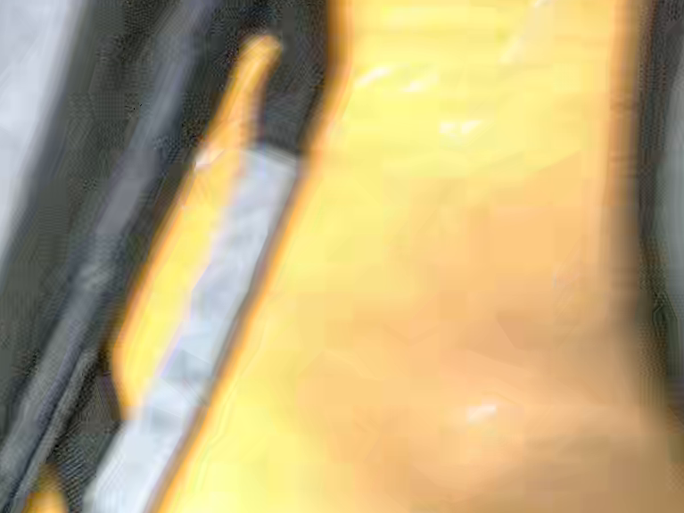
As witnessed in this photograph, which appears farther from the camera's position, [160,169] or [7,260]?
[160,169]

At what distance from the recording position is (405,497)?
13.0 centimetres

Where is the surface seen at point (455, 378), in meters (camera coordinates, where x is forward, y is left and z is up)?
(0.130, -0.020, -0.022)

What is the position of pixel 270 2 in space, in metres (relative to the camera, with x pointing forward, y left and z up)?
(0.164, 0.020, 0.064)

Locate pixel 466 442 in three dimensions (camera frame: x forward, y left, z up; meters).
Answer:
(0.127, -0.021, -0.033)

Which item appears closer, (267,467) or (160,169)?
(267,467)

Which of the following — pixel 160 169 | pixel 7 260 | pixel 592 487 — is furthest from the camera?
pixel 160 169

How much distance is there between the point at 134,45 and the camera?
0.153 metres

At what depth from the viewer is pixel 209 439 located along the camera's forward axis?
0.151 meters

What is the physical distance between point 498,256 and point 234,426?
70mm

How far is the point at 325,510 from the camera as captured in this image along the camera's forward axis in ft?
0.445

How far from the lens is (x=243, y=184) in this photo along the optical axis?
157mm

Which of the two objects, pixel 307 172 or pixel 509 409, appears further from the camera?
pixel 307 172

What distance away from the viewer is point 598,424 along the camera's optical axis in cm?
11.9

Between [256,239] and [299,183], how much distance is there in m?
0.017

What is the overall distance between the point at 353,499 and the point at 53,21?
130mm

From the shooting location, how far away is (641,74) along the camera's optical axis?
0.112 m

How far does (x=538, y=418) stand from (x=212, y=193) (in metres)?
0.091

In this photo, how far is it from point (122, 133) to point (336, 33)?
0.201 ft

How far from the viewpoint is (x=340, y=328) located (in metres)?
0.142

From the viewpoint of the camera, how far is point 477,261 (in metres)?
0.132

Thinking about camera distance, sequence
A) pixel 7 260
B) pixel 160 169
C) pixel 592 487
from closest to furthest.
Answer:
pixel 592 487 → pixel 7 260 → pixel 160 169

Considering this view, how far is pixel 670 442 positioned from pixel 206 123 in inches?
4.71
